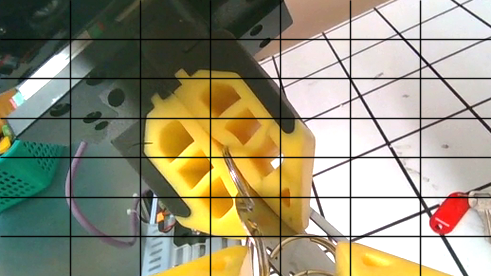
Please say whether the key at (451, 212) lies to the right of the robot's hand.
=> Yes.
